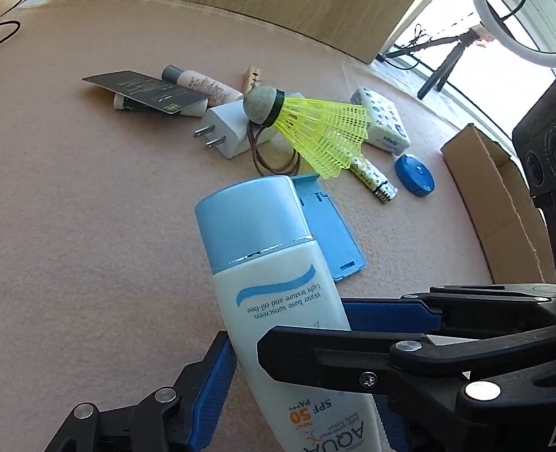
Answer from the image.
I want to know how far the point at [277, 12] is from the camera. Report lengths in mm.
360

farther from camera: the point at [412, 34] or the table at [61, 222]?
point at [412, 34]

Estimate the distance between the camera and the sunscreen bottle at [280, 299]. Report lengths in mm.
101

What's the range from the camera to the point at [223, 153], in mm?
199

